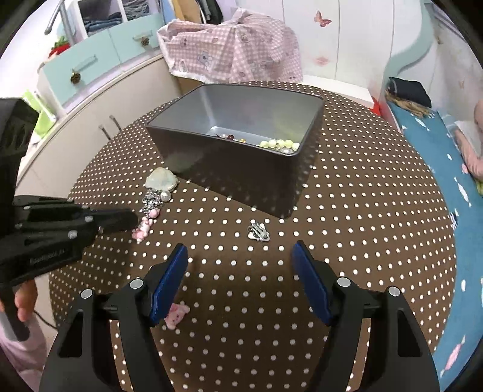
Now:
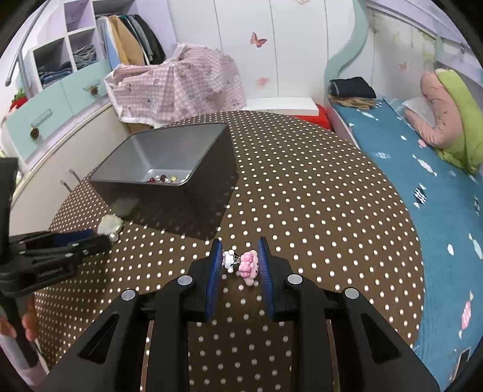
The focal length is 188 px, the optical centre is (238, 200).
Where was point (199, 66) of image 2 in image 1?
[260, 33]
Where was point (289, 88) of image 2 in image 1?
[347, 74]
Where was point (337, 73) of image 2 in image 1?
[397, 72]
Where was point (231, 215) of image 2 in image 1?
[309, 196]
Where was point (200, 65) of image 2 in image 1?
[262, 32]
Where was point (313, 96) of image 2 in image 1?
[370, 88]
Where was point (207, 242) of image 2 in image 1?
[281, 220]
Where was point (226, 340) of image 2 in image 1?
[286, 331]
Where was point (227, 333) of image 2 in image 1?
[289, 323]
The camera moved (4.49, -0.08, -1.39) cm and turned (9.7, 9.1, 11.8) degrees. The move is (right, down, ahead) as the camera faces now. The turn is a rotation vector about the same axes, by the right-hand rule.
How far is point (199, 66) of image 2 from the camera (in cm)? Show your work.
Match in image 1: (260, 33)
Lens distortion: too large to triangulate
Depth ≈ 77.4 cm
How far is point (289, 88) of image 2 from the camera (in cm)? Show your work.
Match in image 1: (347, 74)
Lens distortion: too large to triangulate
Depth ≈ 125.3 cm
